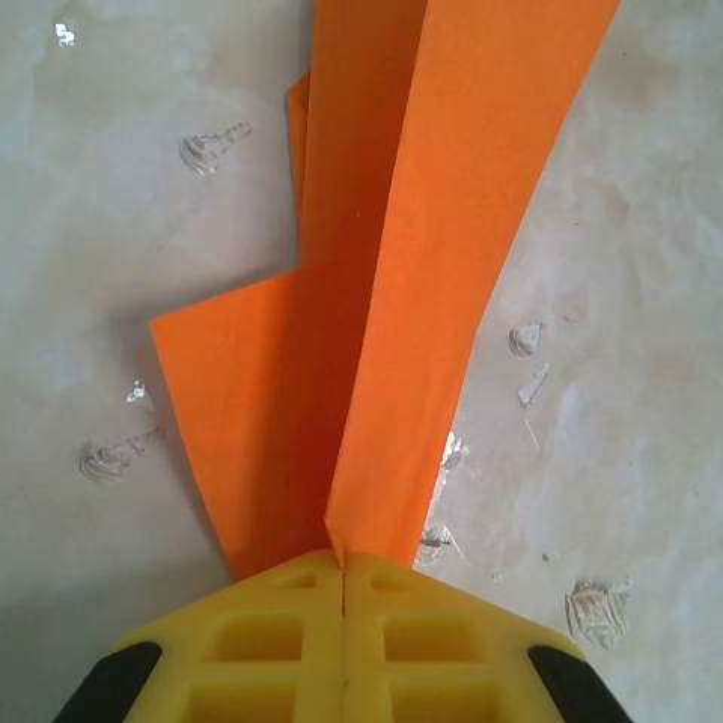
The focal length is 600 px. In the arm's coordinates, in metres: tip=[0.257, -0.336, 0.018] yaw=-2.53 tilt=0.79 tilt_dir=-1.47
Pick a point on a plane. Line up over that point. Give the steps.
Plane: at (387, 288)
Going straight down, the gripper lands at: (333, 579)
Offset right in the image ≈ 0.009 m
Offset up in the image ≈ 0.051 m
Image right, in the arm's axes = (cos(yaw), sin(yaw)) = (cos(-2.53), sin(-2.53)) = (-0.819, -0.574)
Image up, in the arm's axes = (-sin(yaw), cos(yaw)) = (0.574, -0.819)
Move = offset right × image right + offset up × image up = 0.009 × (-0.819, -0.574) + 0.051 × (0.574, -0.819) = (0.022, -0.047) m
Goal = tip + move = (0.257, -0.336) + (0.022, -0.047) = (0.279, -0.383) m
Distance to move = √(0.022² + (-0.047)²) = 0.052 m
Lined up before the move (within 0.02 m)? 0.052 ≥ 0.02, so no
